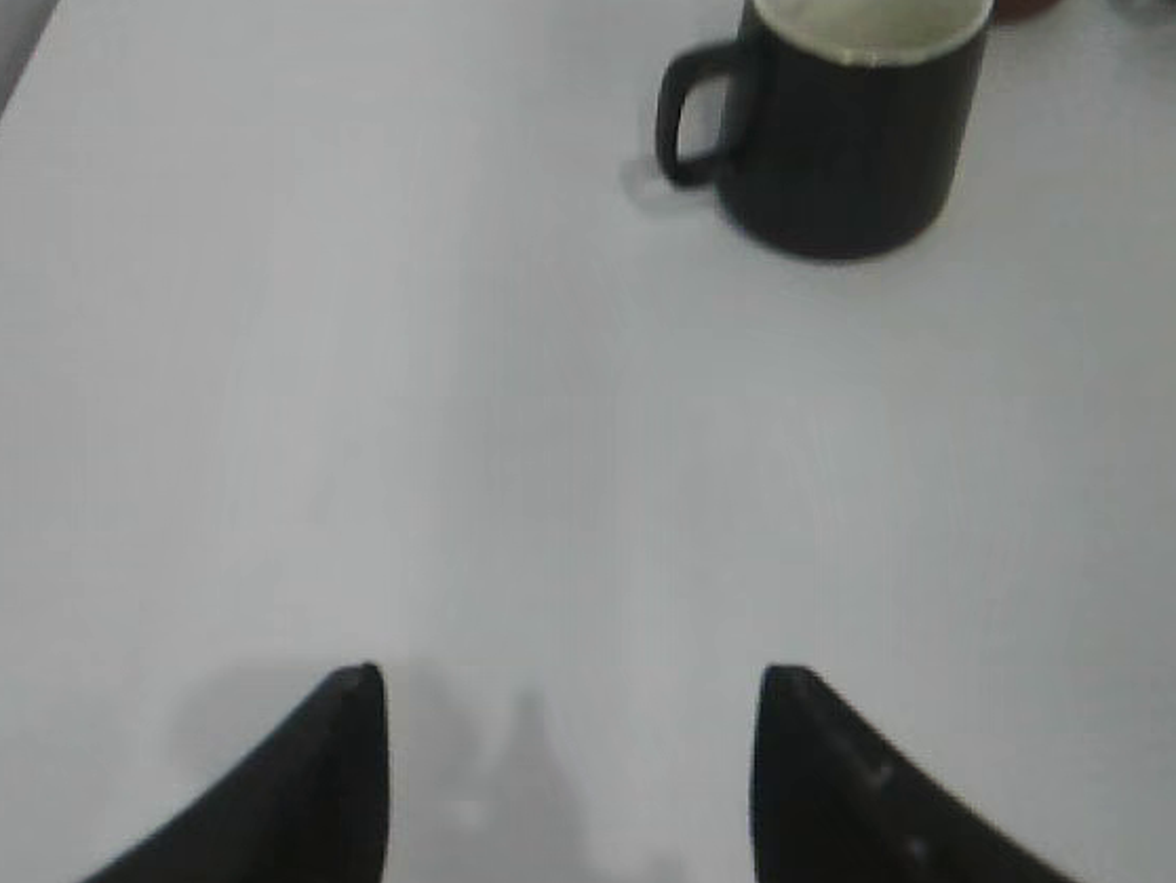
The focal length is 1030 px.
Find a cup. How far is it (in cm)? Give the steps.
Position in the image: (831, 161)
Edge pixels: (656, 125), (964, 125)
Span in pixels = 964 - 656 = 308 px
Physical span ~ 10.7 cm
Depth = focal length * physical span / span in pixels = 1030 * 10.7 / 308 = 35.8 cm
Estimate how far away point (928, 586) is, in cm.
32.3
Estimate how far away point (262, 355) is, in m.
0.391
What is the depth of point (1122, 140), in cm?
42.9
